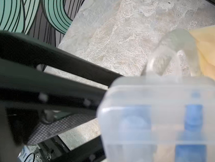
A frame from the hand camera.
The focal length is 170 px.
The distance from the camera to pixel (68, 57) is 121 mm.
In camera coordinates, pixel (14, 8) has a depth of 499 mm.
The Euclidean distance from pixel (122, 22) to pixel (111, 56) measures 80 mm.
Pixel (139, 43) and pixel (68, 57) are 298 mm apart.
